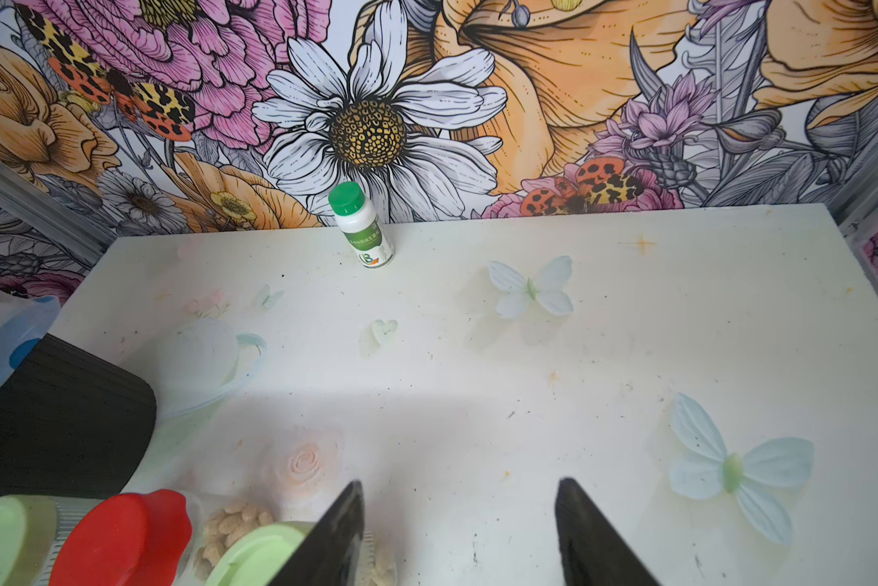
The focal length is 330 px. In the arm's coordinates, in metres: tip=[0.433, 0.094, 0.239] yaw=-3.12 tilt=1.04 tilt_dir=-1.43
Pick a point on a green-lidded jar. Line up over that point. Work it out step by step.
Green-lidded jar: pixel (253, 554)
Going straight down, the gripper lands at: (509, 517)
Error right in the picture ≈ -0.139 m
Error up in the picture ≈ -0.021 m
Picture right, in the arm's axes = (cos(yaw), sin(yaw)) = (cos(-3.12), sin(-3.12)) = (-1.000, -0.022)
Picture up, in the arm's axes = (-sin(yaw), cos(yaw)) = (0.022, -1.000)
Move = error right × picture right + error up × picture up = -0.139 × (-1.000, -0.022) + (-0.021) × (0.022, -1.000) = (0.139, 0.024) m
Goal = tip + move = (0.433, 0.094) + (0.139, 0.024) = (0.572, 0.118) m
Length of the move = √(0.139² + 0.024²) = 0.141 m
Already lined up (within 0.02 m)? 0.141 ≥ 0.02, so no
